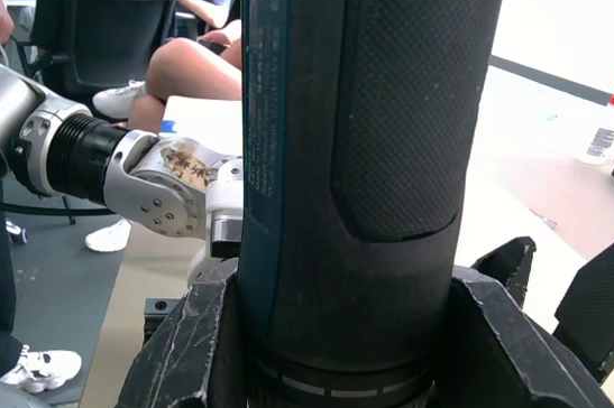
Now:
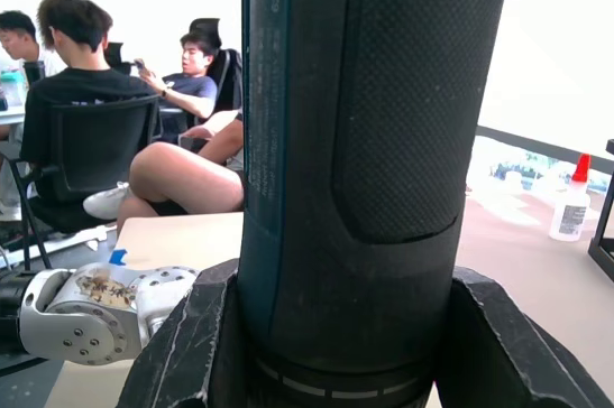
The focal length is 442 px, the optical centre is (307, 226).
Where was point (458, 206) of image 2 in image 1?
on the gripper
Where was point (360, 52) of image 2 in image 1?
on the gripper
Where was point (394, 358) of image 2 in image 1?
on the gripper
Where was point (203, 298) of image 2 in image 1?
on the gripper
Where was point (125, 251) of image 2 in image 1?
[173, 122]
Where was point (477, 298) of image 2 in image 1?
on the gripper
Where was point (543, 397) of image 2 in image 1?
on the gripper
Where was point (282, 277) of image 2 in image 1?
on the gripper
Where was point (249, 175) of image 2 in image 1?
on the gripper
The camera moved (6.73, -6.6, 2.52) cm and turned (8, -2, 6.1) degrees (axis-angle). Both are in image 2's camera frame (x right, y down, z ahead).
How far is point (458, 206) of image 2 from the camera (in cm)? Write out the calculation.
In image 1: it moves with the camera, so can't triangulate
Depth by eye: about 6.8 cm
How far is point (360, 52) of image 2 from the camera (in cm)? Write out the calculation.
In image 1: it moves with the camera, so can't triangulate
Depth by eye: about 5.4 cm
